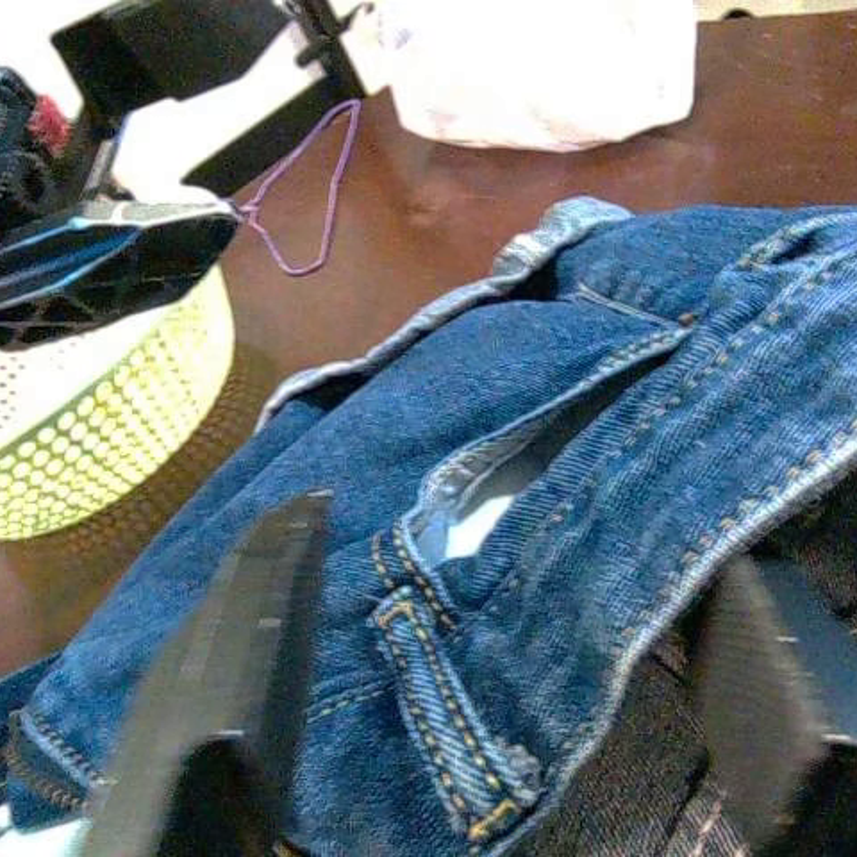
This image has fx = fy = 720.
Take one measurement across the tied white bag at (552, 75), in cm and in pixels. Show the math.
True span ~ 22.2 cm
Edges: (390, 75), (693, 75)
Span in the image = 693 - 390 = 303 px
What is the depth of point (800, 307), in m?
0.10
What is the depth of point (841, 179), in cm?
35.3
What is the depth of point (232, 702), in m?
0.07
